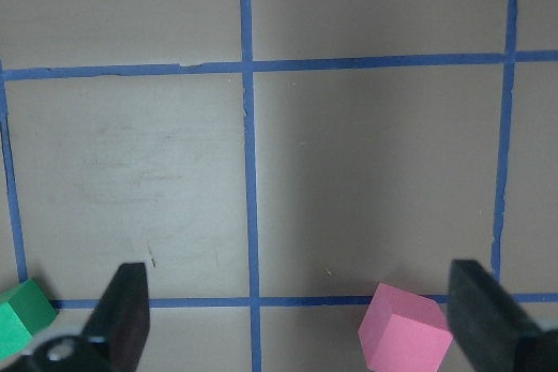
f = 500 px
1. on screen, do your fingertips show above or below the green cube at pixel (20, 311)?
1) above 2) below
1
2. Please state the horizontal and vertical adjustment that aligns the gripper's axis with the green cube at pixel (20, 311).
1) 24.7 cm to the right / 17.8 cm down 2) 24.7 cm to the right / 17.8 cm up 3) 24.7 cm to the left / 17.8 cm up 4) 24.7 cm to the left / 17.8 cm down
4
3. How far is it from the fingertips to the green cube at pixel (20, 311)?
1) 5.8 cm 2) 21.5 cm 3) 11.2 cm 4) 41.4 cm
4
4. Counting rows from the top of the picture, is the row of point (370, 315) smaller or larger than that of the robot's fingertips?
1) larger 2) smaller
1
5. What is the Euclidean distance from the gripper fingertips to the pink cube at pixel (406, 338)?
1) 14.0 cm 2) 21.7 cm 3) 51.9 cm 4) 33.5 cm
4
